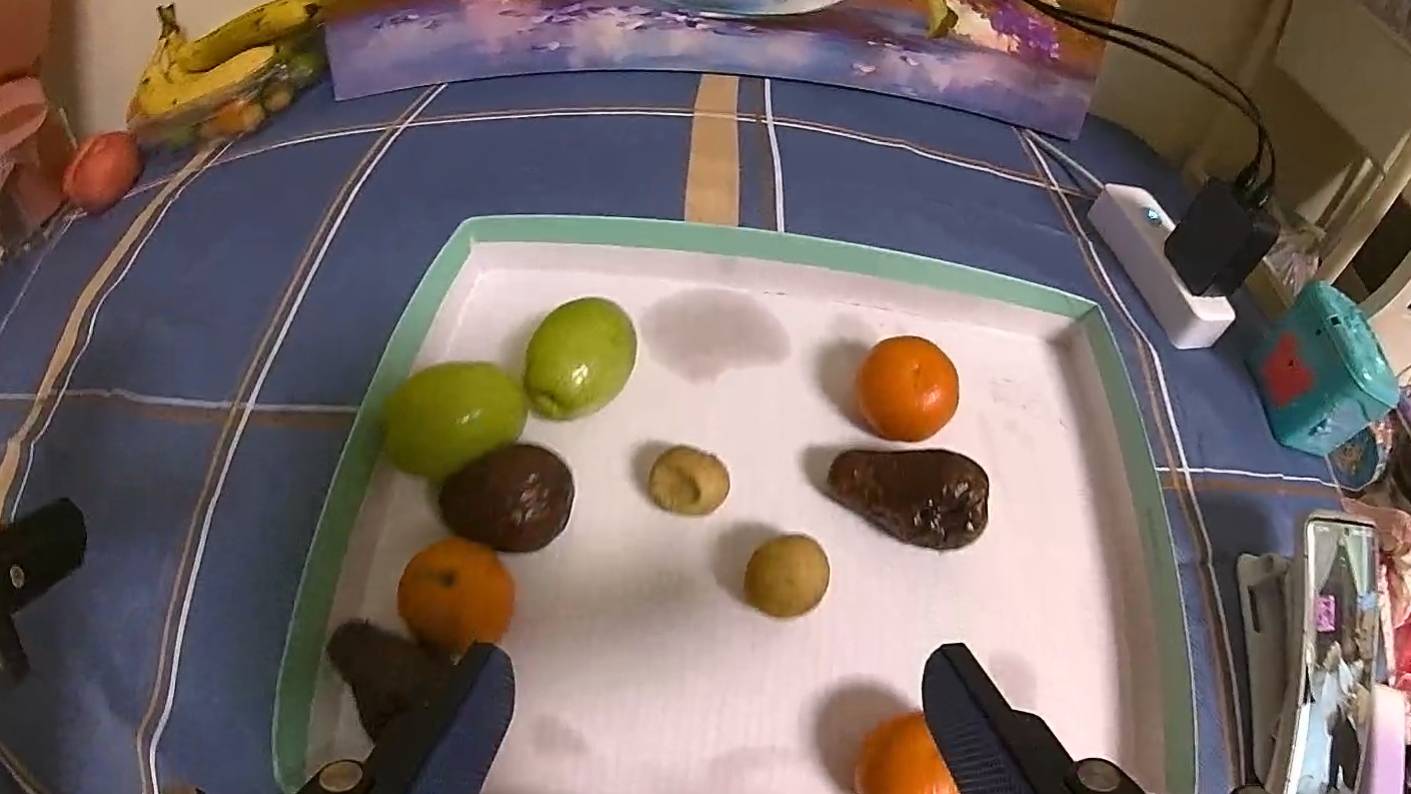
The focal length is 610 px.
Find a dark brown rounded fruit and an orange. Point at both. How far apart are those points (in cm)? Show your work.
Dark brown rounded fruit: pixel (507, 497), depth ≈ 17.8 cm
Orange: pixel (901, 772), depth ≈ 14.9 cm
Difference across the image ≈ 13.5 cm
Depth difference = 17.8 - 14.9 = 2.9 cm
Total distance = √(difference across the image² + depth difference²) = √(13.5² + 2.9²) = 13.8 cm
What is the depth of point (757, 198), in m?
0.281
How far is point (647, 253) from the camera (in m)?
0.247
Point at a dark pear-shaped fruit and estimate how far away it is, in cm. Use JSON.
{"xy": [911, 497], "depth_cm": 19.1}
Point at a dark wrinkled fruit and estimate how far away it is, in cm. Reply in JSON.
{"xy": [382, 672], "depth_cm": 14.4}
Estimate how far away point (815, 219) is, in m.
0.278
